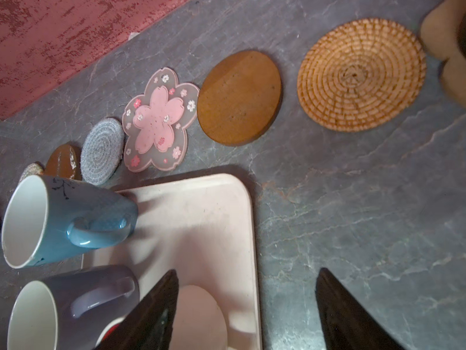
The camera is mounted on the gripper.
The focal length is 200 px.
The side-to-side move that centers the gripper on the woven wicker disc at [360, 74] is 10.9cm right.
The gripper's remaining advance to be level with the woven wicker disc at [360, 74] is 14.4cm.
